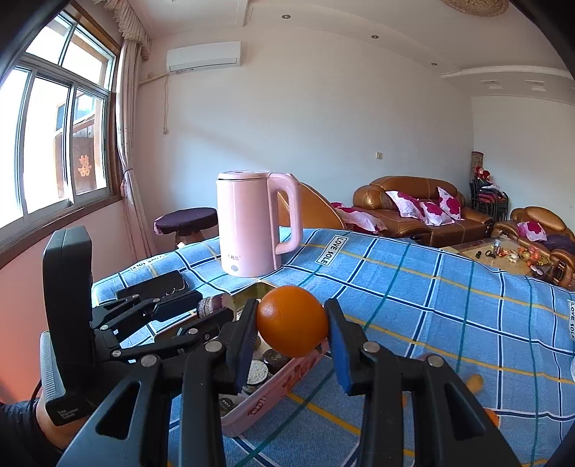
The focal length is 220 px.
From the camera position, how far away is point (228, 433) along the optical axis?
0.463 ft

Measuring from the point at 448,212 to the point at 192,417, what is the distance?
311.8 centimetres

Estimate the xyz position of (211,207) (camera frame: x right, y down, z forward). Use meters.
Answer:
(-0.770, -0.390, 2.055)

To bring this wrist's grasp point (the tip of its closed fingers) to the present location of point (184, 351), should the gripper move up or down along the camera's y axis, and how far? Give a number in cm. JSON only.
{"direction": "down", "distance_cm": 3.4}

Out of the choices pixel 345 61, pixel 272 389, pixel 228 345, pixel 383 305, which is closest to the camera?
pixel 228 345

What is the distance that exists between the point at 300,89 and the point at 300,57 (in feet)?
1.54

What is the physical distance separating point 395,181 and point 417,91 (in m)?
1.68

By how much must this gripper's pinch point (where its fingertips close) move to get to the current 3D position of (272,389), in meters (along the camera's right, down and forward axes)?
(-0.018, 0.101, 0.053)

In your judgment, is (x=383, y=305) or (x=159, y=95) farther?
(x=159, y=95)

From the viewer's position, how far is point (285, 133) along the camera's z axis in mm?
2177

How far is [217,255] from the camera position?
53.4cm

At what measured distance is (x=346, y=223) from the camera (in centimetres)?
147.7

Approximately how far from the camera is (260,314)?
10.5cm

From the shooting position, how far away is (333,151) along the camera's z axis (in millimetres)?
2373

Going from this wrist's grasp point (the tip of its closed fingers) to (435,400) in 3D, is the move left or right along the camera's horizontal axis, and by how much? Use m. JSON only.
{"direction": "right", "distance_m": 0.043}

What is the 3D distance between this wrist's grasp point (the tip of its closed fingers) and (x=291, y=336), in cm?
3.2

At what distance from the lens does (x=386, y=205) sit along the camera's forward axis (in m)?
2.25

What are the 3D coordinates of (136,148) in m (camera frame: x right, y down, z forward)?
(-1.660, -1.069, 1.778)

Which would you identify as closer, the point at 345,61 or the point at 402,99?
the point at 345,61

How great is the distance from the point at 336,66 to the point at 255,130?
135.4cm

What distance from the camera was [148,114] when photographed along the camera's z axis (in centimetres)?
168.7

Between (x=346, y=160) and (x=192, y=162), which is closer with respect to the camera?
(x=192, y=162)

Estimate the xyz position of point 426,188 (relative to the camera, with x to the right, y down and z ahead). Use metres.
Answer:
(1.843, -0.801, 2.507)

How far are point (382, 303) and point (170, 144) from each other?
241.3 centimetres

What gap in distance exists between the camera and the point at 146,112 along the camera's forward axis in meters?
1.67

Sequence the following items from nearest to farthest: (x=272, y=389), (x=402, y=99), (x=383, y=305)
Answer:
(x=272, y=389), (x=383, y=305), (x=402, y=99)

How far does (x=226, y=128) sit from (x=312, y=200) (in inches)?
57.20
